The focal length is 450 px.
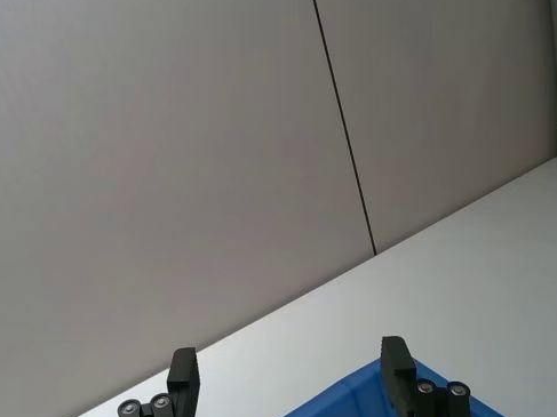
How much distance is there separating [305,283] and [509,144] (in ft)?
1.417

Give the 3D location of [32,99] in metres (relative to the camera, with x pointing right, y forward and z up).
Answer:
(-0.239, 0.427, 0.105)

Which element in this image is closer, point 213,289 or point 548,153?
point 213,289

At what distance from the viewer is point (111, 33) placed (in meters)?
0.452

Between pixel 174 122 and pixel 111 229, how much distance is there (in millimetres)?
135

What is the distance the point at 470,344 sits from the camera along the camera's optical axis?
1.444 ft

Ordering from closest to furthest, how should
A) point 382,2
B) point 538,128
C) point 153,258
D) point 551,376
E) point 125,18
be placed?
point 551,376
point 125,18
point 153,258
point 382,2
point 538,128

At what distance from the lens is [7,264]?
0.436 meters

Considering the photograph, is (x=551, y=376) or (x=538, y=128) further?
(x=538, y=128)

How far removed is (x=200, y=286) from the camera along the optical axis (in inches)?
21.30

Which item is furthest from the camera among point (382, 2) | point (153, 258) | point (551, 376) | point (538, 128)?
point (538, 128)

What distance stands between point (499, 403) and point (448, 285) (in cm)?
18.6

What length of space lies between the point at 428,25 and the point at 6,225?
23.22 inches

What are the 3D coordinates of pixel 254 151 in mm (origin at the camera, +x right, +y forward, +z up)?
(-30, 548, 69)

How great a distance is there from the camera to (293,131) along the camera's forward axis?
1.867 feet

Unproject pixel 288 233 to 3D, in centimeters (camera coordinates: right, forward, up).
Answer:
(1.3, 58.9, -3.3)

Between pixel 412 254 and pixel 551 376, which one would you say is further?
pixel 412 254

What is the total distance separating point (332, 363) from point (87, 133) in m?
0.346

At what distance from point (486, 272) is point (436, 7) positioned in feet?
1.231

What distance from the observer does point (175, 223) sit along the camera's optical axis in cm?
51.4

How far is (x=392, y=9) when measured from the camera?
0.608 meters

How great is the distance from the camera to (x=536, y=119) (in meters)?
0.780

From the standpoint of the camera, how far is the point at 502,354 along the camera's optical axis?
41.8 cm
